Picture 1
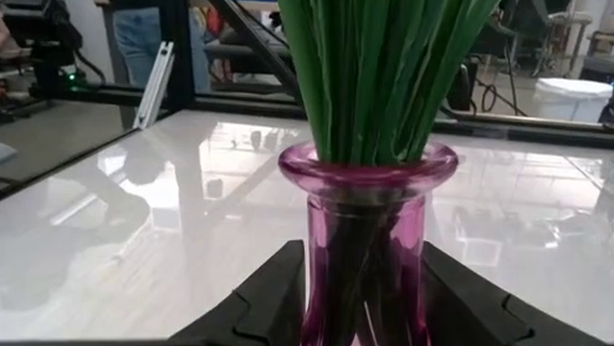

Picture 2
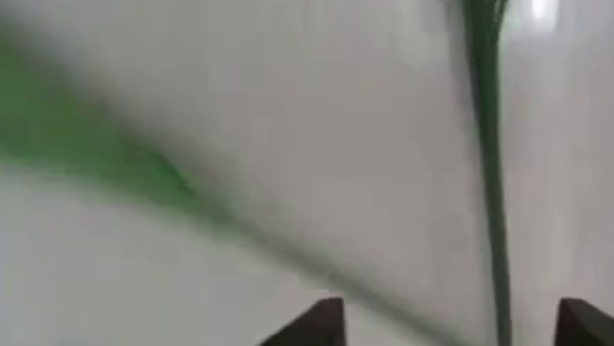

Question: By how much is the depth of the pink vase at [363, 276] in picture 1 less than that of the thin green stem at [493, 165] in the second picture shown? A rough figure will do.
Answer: 4 inches.

